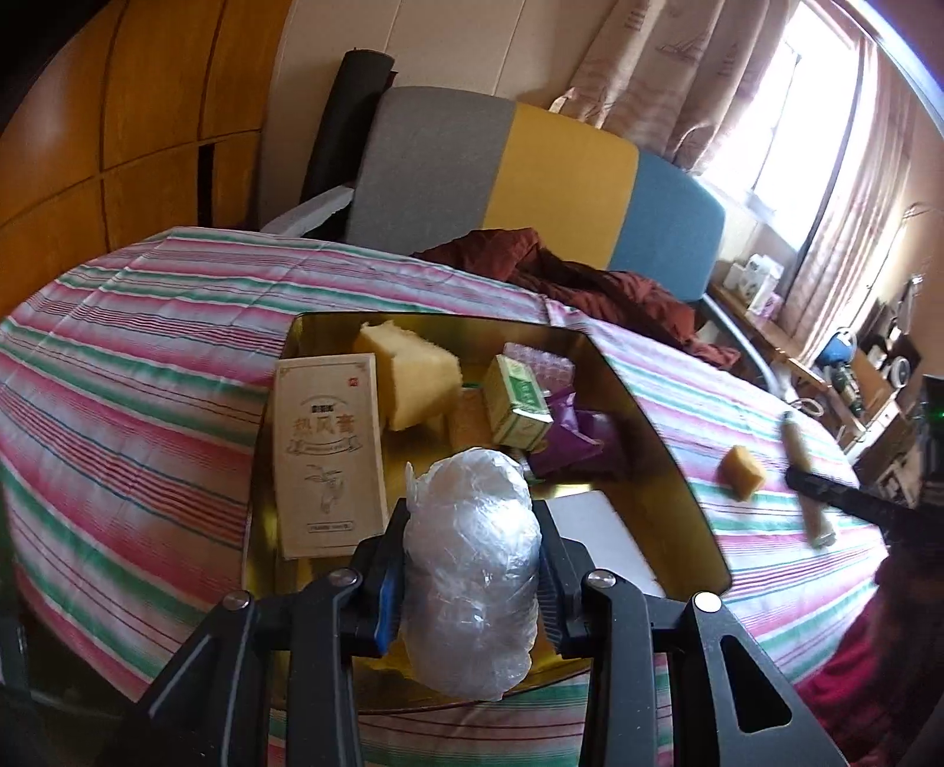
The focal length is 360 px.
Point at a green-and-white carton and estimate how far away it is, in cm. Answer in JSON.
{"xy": [517, 407], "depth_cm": 23.8}
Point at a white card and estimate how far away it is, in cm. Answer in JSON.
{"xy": [602, 537], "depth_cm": 21.1}
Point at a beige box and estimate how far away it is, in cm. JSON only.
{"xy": [328, 455], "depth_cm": 15.7}
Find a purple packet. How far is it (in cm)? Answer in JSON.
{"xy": [576, 437], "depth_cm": 25.7}
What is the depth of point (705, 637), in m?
0.05
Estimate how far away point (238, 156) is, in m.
0.78
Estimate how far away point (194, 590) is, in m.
0.14
